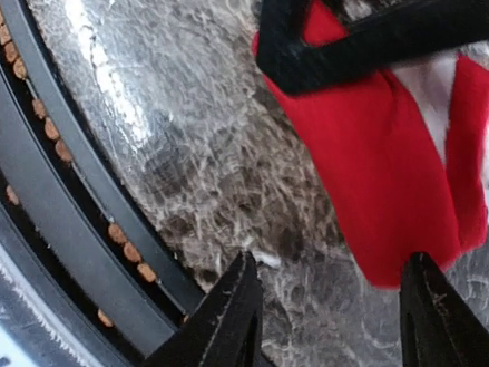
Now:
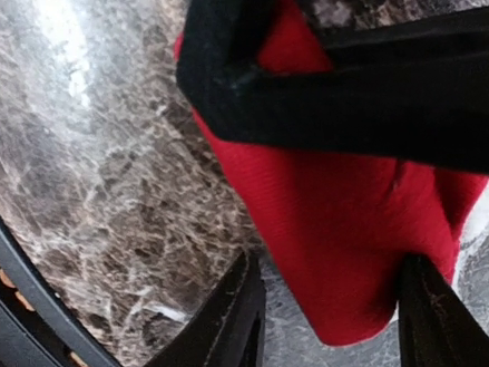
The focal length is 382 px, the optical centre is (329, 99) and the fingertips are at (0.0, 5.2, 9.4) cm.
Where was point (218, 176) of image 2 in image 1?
[298, 138]
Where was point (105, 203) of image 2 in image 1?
[215, 170]
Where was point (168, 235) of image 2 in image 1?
[264, 190]
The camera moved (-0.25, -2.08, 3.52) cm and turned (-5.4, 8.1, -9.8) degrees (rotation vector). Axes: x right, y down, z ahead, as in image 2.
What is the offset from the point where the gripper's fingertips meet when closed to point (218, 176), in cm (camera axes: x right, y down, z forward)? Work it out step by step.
Same point in image 1: (298, 138)
Lens distortion: small
Corrected for the turn = (298, 138) rotated by (5.4, -8.1, 9.8) degrees = (240, 92)
Shift in y = 92 - 176 = -84 px
Pixels from centre = 92 - 99 = -7 px
Depth = (focal length · move down - pixels from centre · move ahead) / shift = (382 · (-2.08) - (-7) · 3.52) / (-84) = (-794.56 - (-24.64)) / (-84) = -769.92 / (-84) = 9.2 cm
Right of the camera = (x - centre x) · depth / focal length = (218 - 329) · 9.2 / 382 = -2.7 cm
Down from the camera = (y - centre y) · depth / focal length = (176 - 99) · 9.2 / 382 = 1.9 cm
From the fingertips = (right, down, depth) - fingertips = (-2.7, 1.9, 9.2) - (0.0, 5.2, 9.4) = (-2.7, -3.3, -0.2) cm
Is that point where the fingertips would close? no
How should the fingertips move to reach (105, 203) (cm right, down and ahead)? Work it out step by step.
Same point in image 1: (215, 170)
Lens distortion: too large to triangulate
Depth ≈ 7.8 cm
Right of the camera ≈ -5.3 cm
Down from the camera ≈ 2.5 cm
From the fingertips = (right, down, depth) - fingertips = (-5.3, 2.5, 7.8) - (0.0, 5.2, 9.4) = (-5.3, -2.7, -1.6) cm
Is that point where the fingertips would close? no
